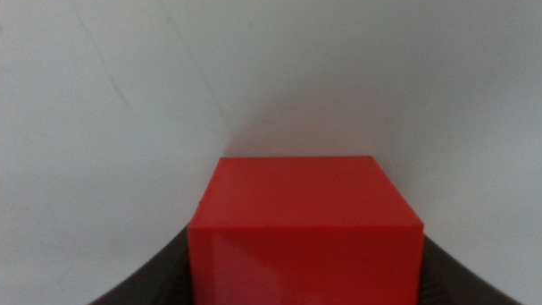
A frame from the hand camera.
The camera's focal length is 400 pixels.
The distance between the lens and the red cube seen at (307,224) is 8.6 centimetres.
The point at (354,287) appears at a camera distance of 8.9 centimetres.
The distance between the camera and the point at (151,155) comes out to 13.3 centimetres.
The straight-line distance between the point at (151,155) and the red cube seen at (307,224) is 6.8 centimetres.
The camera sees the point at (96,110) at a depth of 12.9 centimetres.
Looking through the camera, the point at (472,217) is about 13.9 centimetres away.
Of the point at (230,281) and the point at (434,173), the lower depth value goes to the point at (230,281).
